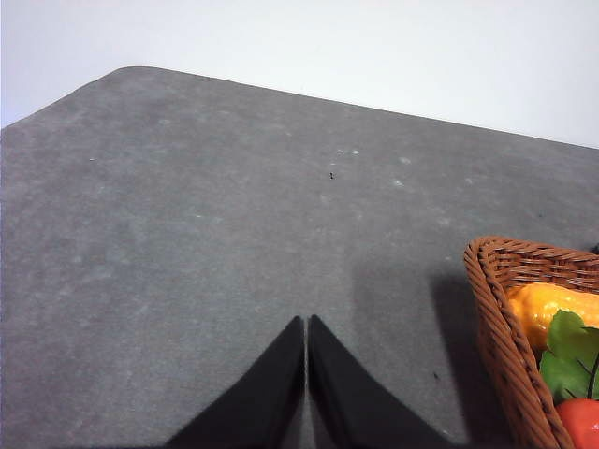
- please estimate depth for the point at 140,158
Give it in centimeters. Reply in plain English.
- The point at 140,158 lies at roughly 44 cm from the camera.
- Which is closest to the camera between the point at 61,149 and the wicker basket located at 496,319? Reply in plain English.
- Of the point at 61,149 and the wicker basket located at 496,319, the lower depth value goes to the wicker basket located at 496,319.
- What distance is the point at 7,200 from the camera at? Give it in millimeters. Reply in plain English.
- The point at 7,200 is at a depth of 344 mm.
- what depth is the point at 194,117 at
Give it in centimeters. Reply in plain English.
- The depth of the point at 194,117 is 56 cm.
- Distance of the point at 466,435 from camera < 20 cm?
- No.
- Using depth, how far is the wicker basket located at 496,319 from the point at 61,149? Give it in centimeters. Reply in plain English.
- The actual distance between the wicker basket located at 496,319 and the point at 61,149 is close to 42 cm.
